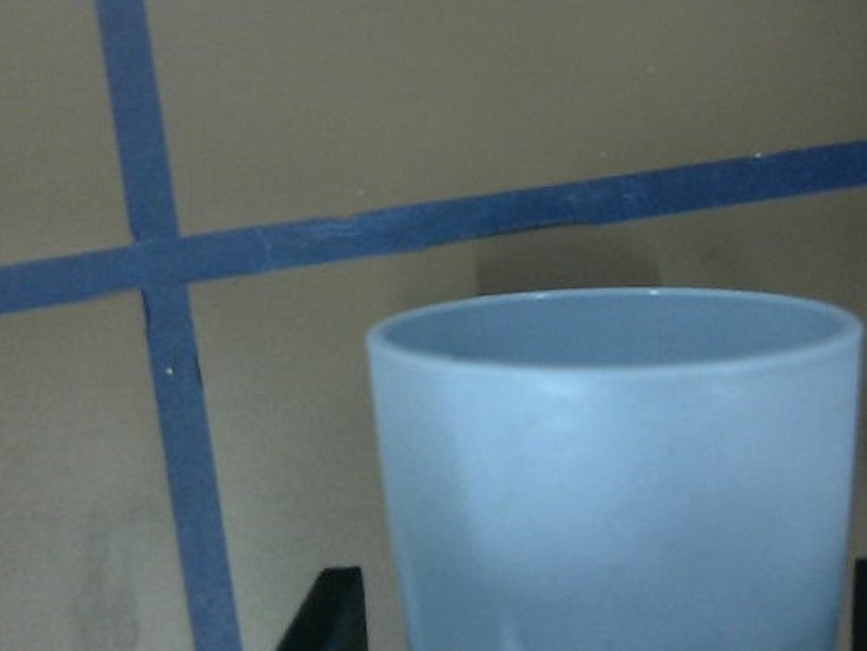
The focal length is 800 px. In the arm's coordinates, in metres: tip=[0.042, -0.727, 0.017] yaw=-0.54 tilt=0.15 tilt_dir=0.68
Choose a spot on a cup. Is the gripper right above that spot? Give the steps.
Cup: pixel (619, 498)
Going straight down, the gripper lands at: (603, 581)
Offset right in the picture ≈ -0.002 m
Offset up in the picture ≈ 0.025 m
Picture right, in the arm's axes = (cos(yaw), sin(yaw)) = (cos(-0.54), sin(-0.54)) = (0.858, -0.514)
Picture up, in the arm's axes = (-sin(yaw), cos(yaw)) = (0.514, 0.858)
Move = offset right × picture right + offset up × picture up = -0.002 × (0.858, -0.514) + 0.025 × (0.514, 0.858) = (0.011, 0.022) m
Goal = tip + move = (0.042, -0.727) + (0.011, 0.022) = (0.053, -0.705) m
Length of the move = √(0.011² + 0.022²) = 0.025 m
Lined up (within 0.02 m)? 0.025 ≥ 0.02, so no
